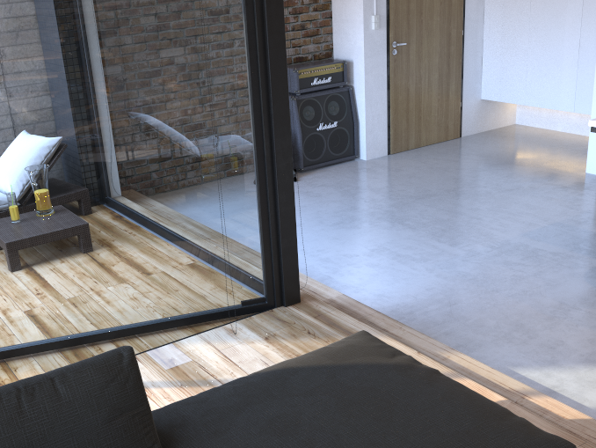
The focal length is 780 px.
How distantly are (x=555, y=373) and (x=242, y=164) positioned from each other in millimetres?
1799

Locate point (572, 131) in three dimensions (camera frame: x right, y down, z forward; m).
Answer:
(2.80, -0.93, 8.16)

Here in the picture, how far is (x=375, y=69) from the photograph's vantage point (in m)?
7.44

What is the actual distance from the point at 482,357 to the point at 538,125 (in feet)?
17.0

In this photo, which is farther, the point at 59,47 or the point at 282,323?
the point at 282,323

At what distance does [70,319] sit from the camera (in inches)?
149

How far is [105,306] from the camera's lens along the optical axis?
3.82m

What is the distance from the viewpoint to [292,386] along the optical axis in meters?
2.59

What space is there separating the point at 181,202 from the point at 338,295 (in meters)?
1.14

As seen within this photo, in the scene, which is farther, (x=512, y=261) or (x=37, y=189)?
(x=512, y=261)

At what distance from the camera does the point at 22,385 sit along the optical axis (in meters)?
2.09

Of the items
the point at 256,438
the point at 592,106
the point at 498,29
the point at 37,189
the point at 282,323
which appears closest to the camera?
the point at 256,438

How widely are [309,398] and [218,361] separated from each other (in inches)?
44.3

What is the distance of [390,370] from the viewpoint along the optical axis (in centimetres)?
266

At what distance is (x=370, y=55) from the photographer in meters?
7.36

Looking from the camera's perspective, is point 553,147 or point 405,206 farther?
point 553,147

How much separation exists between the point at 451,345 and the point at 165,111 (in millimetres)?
1850

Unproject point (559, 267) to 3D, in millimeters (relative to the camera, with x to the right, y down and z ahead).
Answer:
(1624, 271, 4907)

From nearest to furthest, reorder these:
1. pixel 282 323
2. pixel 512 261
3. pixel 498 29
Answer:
1. pixel 282 323
2. pixel 512 261
3. pixel 498 29

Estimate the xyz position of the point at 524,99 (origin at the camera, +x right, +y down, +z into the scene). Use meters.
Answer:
(2.22, -1.22, 7.87)

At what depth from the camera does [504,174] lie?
22.7 ft

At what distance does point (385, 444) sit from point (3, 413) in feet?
3.54

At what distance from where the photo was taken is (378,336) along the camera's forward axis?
3.71 metres
